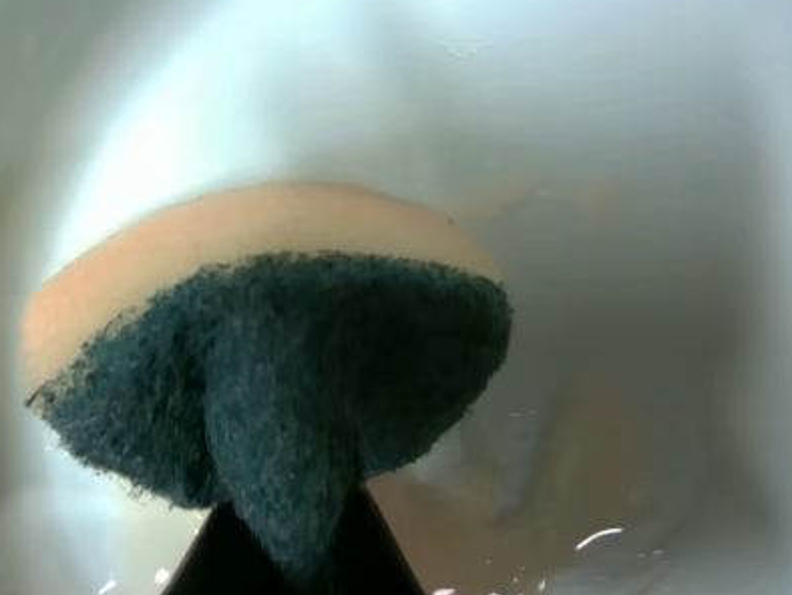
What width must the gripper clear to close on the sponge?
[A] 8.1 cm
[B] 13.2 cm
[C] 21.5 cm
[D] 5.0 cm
D
